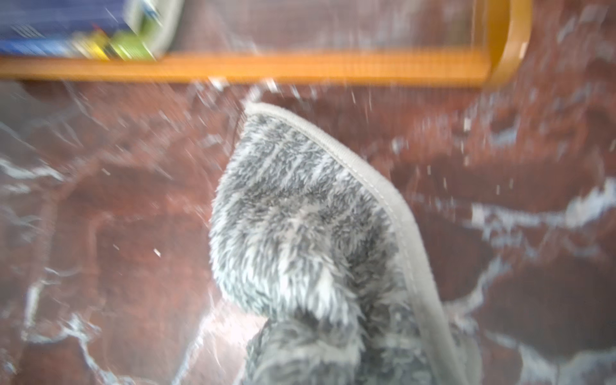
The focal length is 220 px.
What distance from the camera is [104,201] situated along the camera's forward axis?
21.1 cm

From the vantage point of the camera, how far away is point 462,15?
17.2cm

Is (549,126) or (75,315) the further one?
(75,315)

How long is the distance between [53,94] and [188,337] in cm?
29.7

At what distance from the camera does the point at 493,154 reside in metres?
0.153

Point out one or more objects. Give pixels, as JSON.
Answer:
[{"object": "cloth", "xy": [299, 233]}]

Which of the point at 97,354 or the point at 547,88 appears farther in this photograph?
the point at 97,354

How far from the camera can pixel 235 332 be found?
0.554 feet

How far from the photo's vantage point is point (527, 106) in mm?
154

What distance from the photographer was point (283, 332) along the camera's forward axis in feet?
0.221

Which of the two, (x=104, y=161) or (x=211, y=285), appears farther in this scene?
(x=104, y=161)

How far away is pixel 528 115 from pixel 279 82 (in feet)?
0.622

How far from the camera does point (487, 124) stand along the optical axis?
157mm

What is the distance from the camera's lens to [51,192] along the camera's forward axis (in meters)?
0.226

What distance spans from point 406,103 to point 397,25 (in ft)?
0.215

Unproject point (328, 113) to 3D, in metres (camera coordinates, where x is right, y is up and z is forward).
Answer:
(0.022, 0.063, 0.181)

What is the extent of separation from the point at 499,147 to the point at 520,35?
0.063 m

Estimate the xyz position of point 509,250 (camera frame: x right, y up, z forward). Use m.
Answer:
(0.138, -0.035, 0.143)
